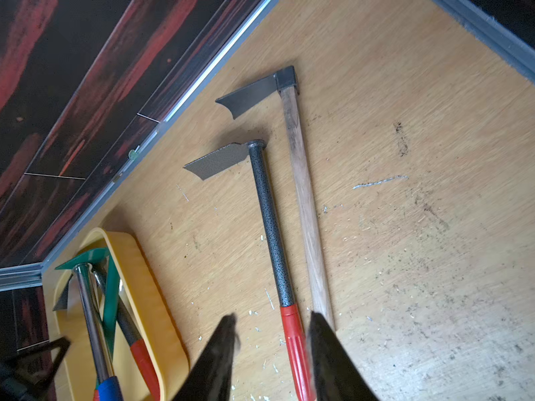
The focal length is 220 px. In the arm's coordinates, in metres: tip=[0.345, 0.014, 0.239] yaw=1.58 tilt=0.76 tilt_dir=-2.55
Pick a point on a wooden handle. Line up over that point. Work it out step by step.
Wooden handle: at (319, 286)
Going straight down, the gripper lands at: (349, 264)
Error right in the picture ≈ -0.037 m
Error up in the picture ≈ -0.026 m
Picture right, in the arm's axes = (cos(yaw), sin(yaw)) = (cos(1.58), sin(1.58)) = (-0.009, 1.000)
Picture up, in the arm's axes = (-sin(yaw), cos(yaw)) = (-1.000, -0.009)
Move = error right * picture right + error up * picture up = -0.037 * (-0.009, 1.000) + (-0.026) * (-1.000, -0.009) = (0.026, -0.037) m
New position = tip + move = (0.345, 0.014) + (0.026, -0.037) = (0.371, -0.023) m
Length of the move = sqrt(0.026^2 + (-0.037)^2) = 0.045 m
Lined up to begin with (within 0.02 m)? 0.045 >= 0.02, so no
